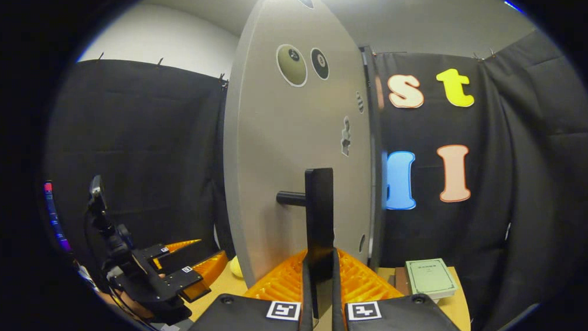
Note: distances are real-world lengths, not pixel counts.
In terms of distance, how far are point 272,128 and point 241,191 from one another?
0.057 metres

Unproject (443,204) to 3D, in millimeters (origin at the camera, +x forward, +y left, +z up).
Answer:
(596, -626, -187)

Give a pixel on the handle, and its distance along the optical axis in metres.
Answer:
(319,215), 0.116 metres

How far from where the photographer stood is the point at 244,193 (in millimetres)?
116

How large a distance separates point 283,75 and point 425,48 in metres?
1.145

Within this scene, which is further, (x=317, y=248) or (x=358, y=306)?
(x=317, y=248)

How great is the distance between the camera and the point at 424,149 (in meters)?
0.655

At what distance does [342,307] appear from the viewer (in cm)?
6.2

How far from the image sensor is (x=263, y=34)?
12.0cm

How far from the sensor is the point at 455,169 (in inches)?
22.68

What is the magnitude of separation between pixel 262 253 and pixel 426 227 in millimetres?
812

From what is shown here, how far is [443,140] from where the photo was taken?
0.613m

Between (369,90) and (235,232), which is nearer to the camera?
(235,232)

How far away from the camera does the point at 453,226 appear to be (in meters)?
0.558

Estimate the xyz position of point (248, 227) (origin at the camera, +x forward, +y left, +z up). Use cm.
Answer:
(11.6, 3.1, -4.6)

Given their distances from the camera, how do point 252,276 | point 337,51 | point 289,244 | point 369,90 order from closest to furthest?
point 252,276
point 289,244
point 337,51
point 369,90

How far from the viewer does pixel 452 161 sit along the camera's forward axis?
58.7cm

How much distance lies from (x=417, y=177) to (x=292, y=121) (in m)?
0.732
